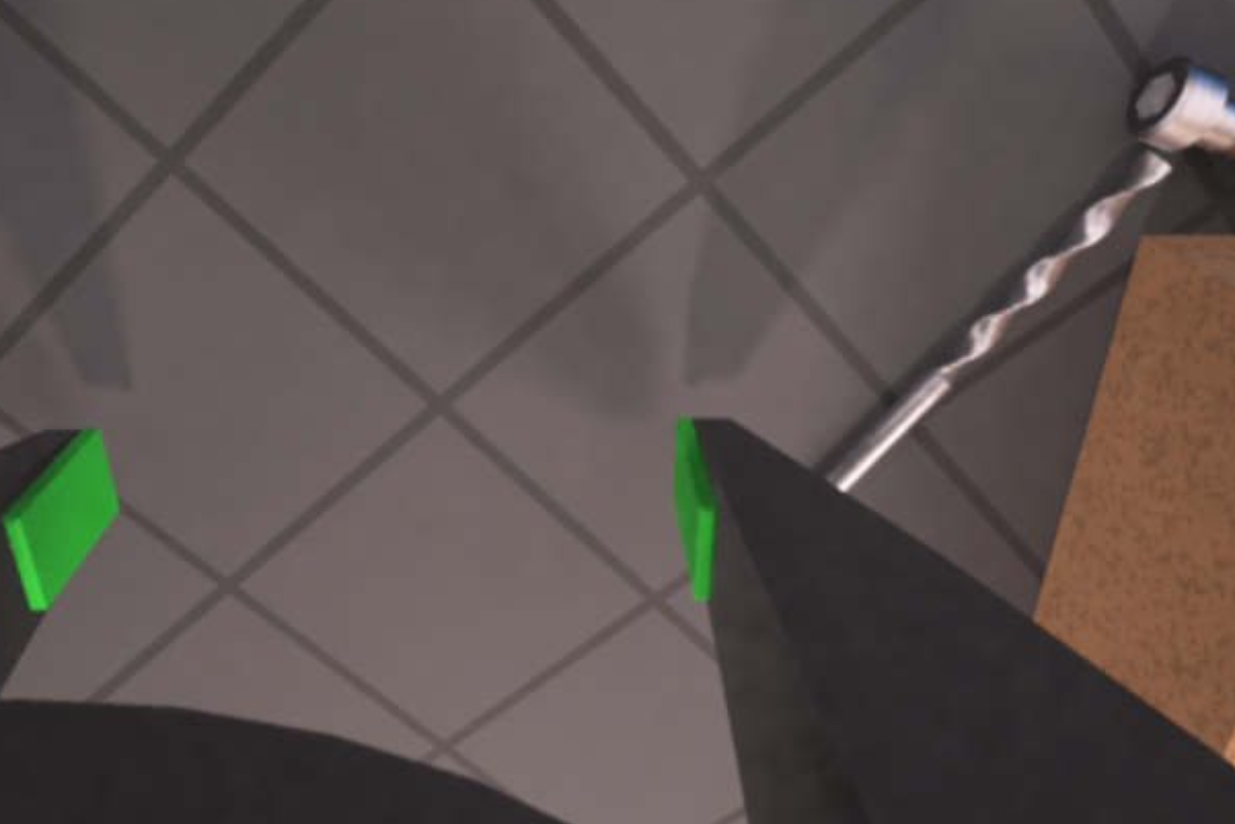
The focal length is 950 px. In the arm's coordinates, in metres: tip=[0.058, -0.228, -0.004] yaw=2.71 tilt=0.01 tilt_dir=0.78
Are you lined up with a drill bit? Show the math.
Drill bit: pixel (989, 327)
Going straight down, the gripper lands at: (401, 427)
Error right in the image ≈ 0.076 m
Error up in the image ≈ 0.014 m
Image right, in the arm's axes = (cos(yaw), sin(yaw)) = (cos(2.71), sin(2.71)) = (-0.908, 0.418)
Image up, in the arm's axes = (-sin(yaw), cos(yaw)) = (-0.418, -0.908)
Move = error right · image right + error up · image up = 0.076 · (-0.908, 0.418) + 0.014 · (-0.418, -0.908) = (-0.075, 0.019) m
Goal = tip + move = (0.058, -0.228) + (-0.075, 0.019) = (-0.017, -0.209) m
Distance to move = √((-0.075)² + 0.019²) = 0.077 m
Lined up (within 0.02 m)? 0.077 ≥ 0.02, so no
